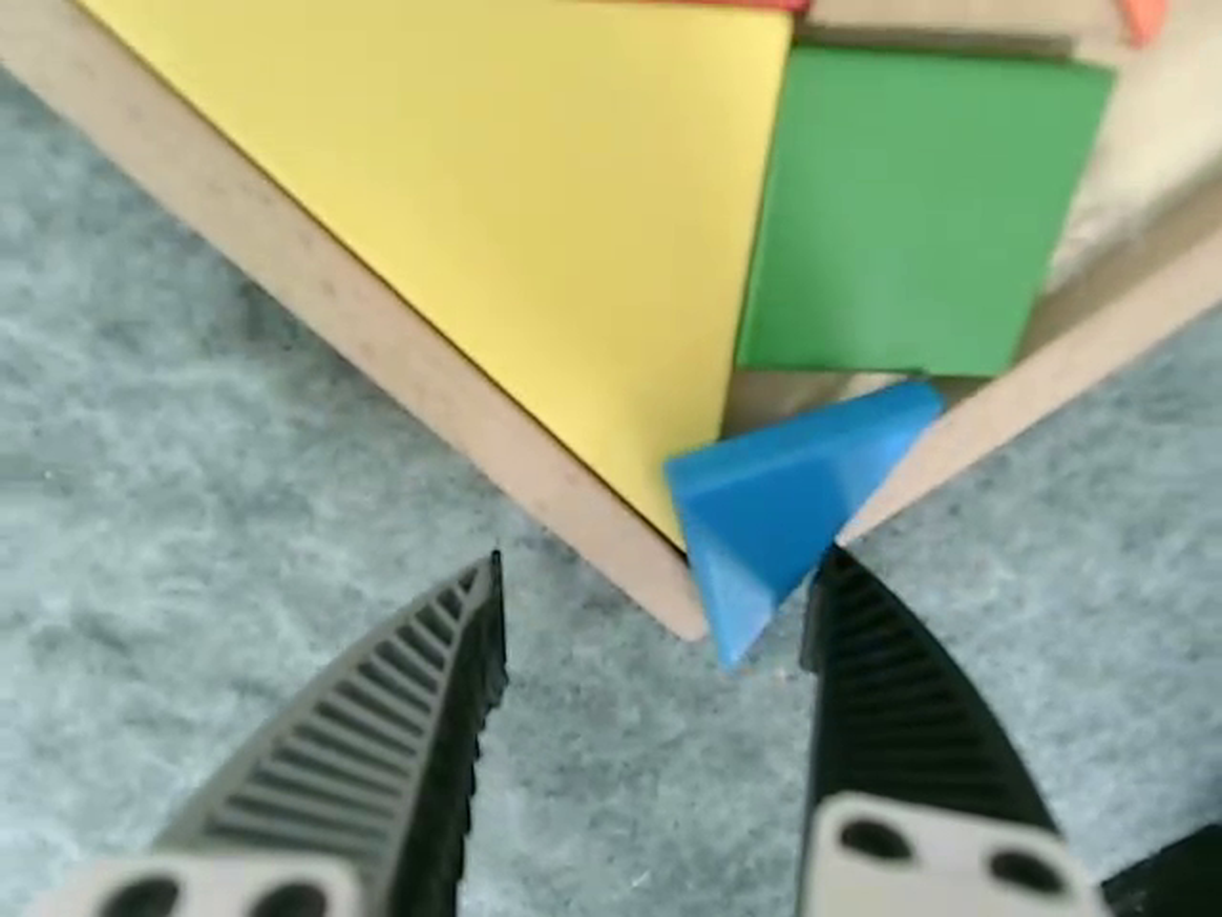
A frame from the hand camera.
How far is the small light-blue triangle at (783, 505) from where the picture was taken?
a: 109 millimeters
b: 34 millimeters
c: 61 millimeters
a
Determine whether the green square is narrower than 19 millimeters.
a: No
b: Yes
a
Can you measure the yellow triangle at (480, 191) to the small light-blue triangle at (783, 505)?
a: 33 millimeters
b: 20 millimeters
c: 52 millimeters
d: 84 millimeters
c
